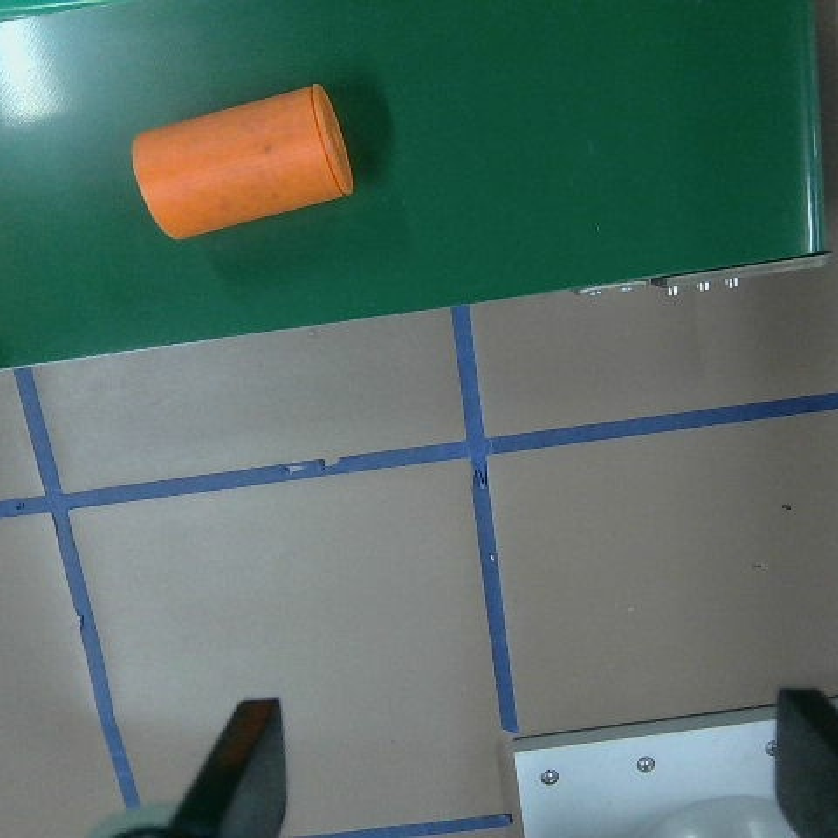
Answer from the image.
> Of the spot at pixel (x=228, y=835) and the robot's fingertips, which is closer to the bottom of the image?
the spot at pixel (x=228, y=835)
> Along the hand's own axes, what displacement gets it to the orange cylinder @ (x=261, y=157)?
left 10 centimetres, up 15 centimetres and forward 19 centimetres
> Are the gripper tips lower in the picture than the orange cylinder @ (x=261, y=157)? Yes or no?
yes
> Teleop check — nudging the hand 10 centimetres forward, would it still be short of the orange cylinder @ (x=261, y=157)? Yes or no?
yes
